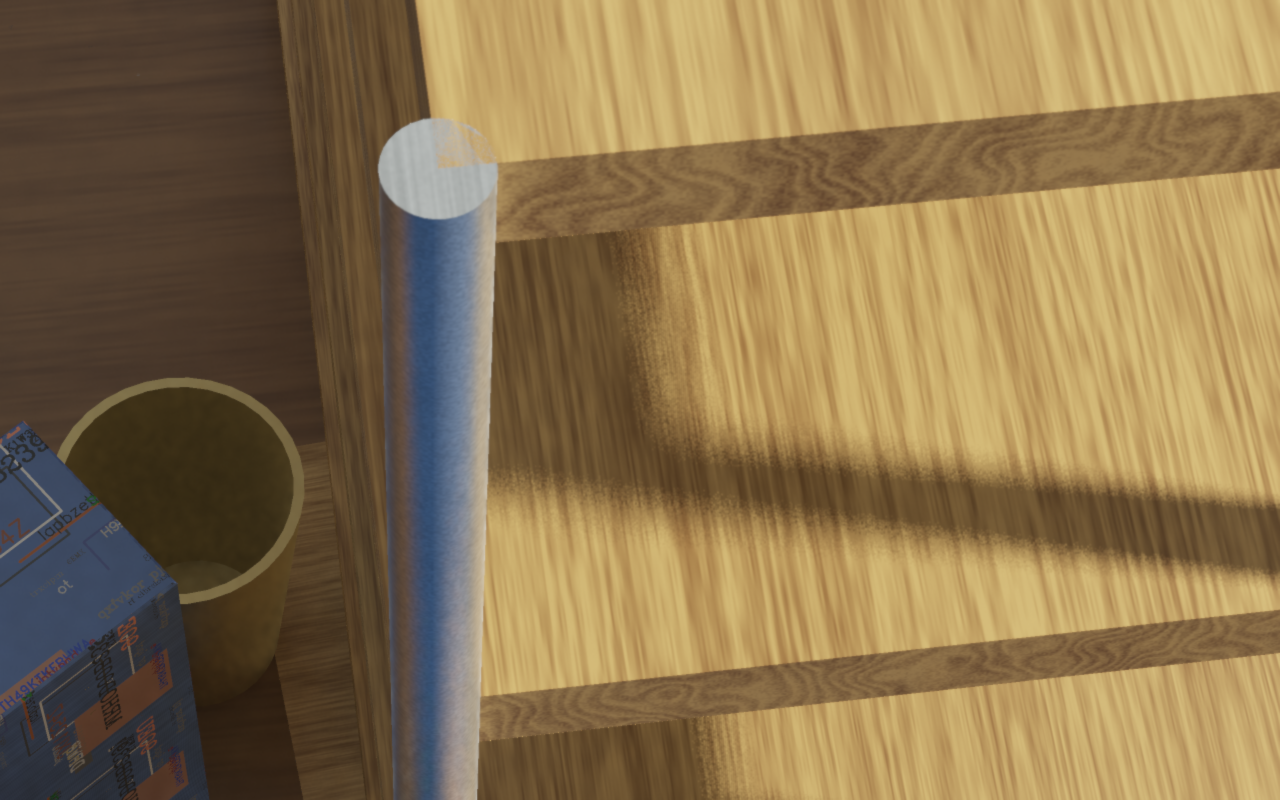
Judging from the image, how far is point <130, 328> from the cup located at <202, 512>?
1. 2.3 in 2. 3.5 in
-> 2.
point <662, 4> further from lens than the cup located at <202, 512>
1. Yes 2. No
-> 2.
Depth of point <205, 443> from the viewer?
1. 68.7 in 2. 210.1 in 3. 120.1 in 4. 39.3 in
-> 4.
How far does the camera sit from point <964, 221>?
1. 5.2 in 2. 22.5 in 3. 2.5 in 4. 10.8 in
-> 2.
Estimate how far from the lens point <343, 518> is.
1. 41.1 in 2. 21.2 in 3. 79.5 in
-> 1.
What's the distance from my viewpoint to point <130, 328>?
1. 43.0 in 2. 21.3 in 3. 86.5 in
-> 1.
